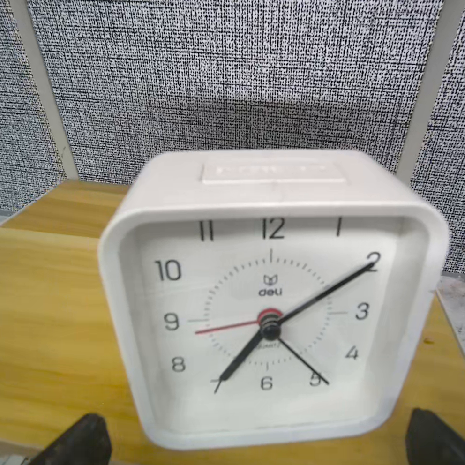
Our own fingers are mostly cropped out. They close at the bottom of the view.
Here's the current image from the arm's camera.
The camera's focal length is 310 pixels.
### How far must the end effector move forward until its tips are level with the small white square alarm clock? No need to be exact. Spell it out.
two centimetres

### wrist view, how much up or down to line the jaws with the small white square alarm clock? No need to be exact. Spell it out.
three centimetres up

